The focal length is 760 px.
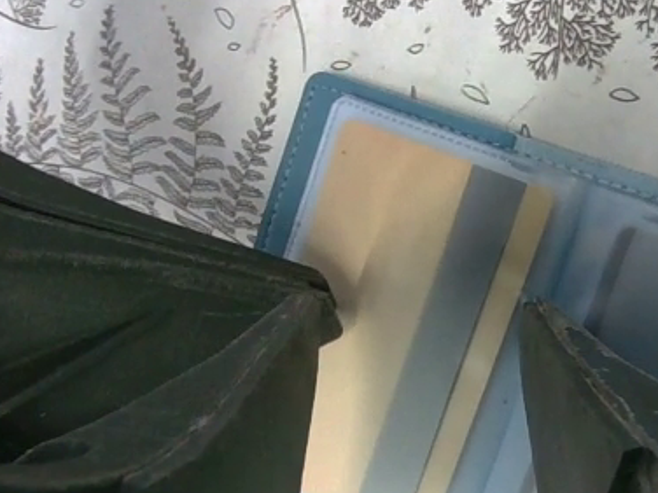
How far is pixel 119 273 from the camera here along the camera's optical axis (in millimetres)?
146

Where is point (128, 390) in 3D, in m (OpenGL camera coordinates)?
(-0.041, -0.030, -0.163)

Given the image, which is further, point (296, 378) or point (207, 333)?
point (207, 333)

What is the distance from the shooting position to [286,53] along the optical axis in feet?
0.64

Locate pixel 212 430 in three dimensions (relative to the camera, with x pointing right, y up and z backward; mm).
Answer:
(-12, -20, -85)

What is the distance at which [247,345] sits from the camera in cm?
11.6

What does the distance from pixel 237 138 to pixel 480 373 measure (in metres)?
0.09

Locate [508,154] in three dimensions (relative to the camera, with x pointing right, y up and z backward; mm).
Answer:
(38, 20, -157)

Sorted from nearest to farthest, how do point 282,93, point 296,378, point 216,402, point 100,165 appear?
point 216,402 → point 296,378 → point 282,93 → point 100,165

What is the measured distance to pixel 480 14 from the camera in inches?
6.38

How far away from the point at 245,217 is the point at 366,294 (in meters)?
0.04

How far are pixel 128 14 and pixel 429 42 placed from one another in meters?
0.11

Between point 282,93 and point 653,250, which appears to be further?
point 282,93

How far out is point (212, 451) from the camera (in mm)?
81

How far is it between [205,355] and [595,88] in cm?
9.7

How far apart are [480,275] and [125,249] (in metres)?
0.07

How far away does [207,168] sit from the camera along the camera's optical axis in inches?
8.37

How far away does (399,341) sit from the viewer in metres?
0.17

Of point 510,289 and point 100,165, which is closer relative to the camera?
point 510,289

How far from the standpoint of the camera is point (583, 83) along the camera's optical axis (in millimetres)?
148

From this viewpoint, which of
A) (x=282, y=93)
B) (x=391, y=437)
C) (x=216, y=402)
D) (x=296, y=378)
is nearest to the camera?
(x=216, y=402)

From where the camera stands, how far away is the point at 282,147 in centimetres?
19.6

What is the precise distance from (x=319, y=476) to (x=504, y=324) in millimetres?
61
